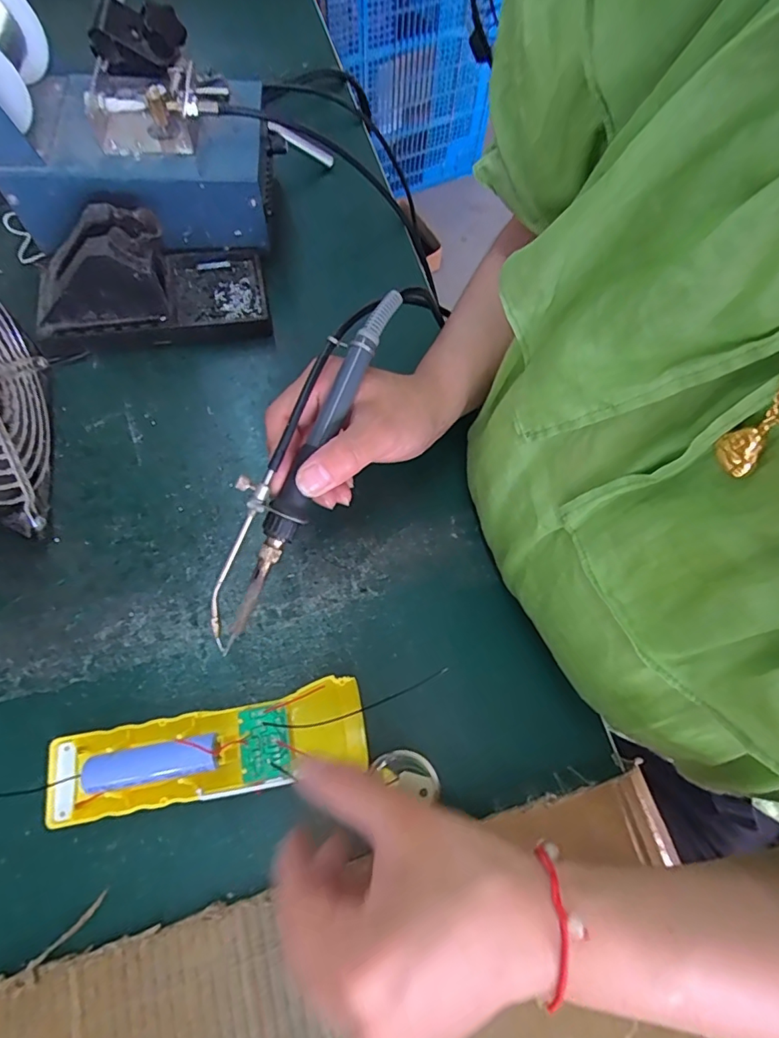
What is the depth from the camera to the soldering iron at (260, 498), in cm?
27.1
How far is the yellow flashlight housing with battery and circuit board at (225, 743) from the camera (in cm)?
27.1
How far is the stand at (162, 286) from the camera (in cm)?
36.0
